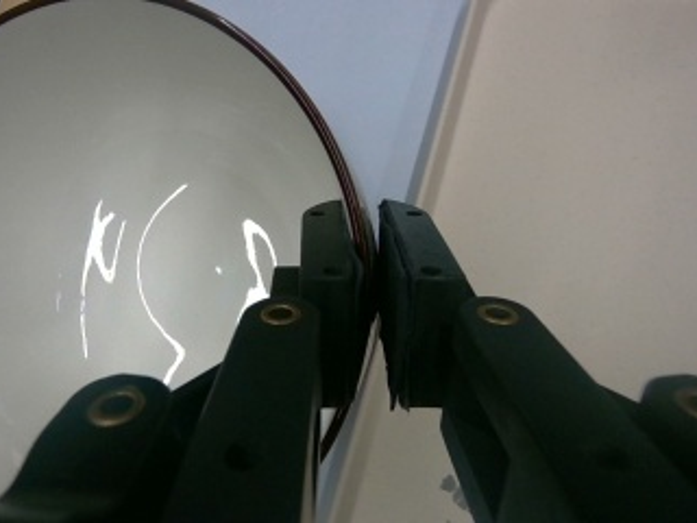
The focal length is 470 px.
[request] Let me know how far beyond the bowl near 86,273 the point at 674,336 sits along the viewing direction.
[reply] 4.1 centimeters
[request] The bowl near 86,273 and the point at 9,190: distance?
[reply] 3.3 centimeters
[request] How far into the scene is the point at 693,258, counting from the camera?
[reply] 19.7 centimeters
